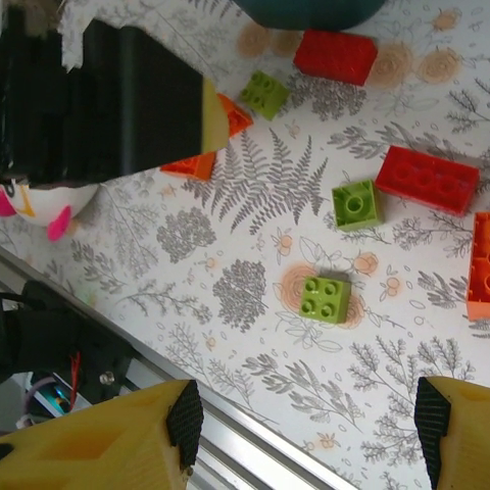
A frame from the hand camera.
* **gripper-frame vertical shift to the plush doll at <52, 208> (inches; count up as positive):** -2.7
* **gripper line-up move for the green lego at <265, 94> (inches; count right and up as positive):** -1.3, 1.7
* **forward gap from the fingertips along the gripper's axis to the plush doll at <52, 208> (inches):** 12.6
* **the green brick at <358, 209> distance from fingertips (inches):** 8.7
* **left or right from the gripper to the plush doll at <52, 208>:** left
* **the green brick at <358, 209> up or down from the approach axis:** down
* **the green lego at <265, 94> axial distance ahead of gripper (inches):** 11.9
